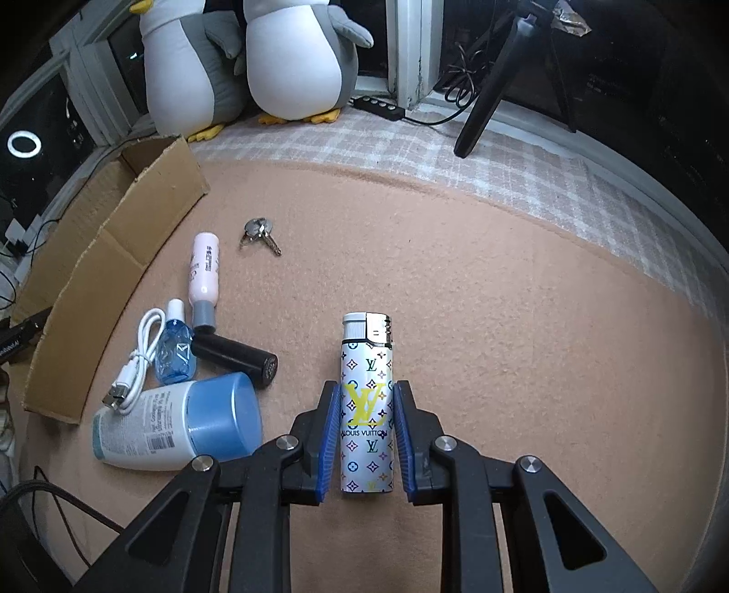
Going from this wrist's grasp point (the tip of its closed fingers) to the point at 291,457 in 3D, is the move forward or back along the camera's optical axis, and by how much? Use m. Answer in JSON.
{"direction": "back", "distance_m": 0.056}

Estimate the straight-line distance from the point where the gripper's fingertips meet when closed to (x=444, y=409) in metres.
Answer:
0.039

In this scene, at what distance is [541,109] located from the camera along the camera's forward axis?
231 mm

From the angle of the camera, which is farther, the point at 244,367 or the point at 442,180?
the point at 442,180

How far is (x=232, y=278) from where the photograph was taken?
0.172 m

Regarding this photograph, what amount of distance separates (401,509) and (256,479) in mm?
85

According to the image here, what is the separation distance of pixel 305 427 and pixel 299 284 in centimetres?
9.8

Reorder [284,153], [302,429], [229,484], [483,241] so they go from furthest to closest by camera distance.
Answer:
[284,153] → [483,241] → [302,429] → [229,484]

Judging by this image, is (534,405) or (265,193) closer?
(534,405)

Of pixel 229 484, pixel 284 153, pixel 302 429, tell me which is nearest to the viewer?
pixel 229 484

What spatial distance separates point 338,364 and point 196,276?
4.12 inches

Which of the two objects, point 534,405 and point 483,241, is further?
point 483,241

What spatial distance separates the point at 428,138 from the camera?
234mm

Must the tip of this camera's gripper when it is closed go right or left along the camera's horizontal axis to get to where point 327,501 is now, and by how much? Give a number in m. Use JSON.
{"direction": "left", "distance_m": 0.020}

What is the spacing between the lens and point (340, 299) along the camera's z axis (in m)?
0.161

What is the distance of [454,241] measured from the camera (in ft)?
0.573

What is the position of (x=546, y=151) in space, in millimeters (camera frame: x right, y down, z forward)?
(208, -191, 233)

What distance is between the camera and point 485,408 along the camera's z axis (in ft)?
0.428

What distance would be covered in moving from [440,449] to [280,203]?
0.198m

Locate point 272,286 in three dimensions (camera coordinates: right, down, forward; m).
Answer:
(-0.058, -0.019, 0.167)

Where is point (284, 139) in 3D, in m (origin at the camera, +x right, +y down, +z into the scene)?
(-0.087, -0.190, 0.249)

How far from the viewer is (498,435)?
0.124 m

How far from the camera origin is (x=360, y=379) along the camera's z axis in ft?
0.380

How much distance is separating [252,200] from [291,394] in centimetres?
16.1

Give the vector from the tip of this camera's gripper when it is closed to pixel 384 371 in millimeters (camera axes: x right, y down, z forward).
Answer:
(7, -13, -10)

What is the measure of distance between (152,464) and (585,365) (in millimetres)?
258

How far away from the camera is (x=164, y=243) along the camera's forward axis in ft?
0.635
